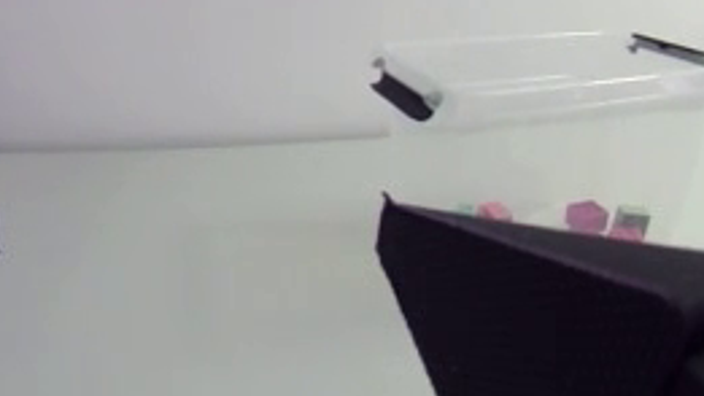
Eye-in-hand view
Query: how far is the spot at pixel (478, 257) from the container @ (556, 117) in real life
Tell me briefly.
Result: Estimated: 328 mm.
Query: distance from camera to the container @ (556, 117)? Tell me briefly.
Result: Looks like 385 mm.
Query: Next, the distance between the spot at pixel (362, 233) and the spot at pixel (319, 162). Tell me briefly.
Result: Somewhere around 191 mm.
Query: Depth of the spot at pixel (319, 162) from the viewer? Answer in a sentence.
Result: The spot at pixel (319, 162) sits about 758 mm away.
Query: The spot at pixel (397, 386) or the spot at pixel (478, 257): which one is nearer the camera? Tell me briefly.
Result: The spot at pixel (478, 257).
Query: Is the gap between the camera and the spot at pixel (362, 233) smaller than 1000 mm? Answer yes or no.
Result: yes
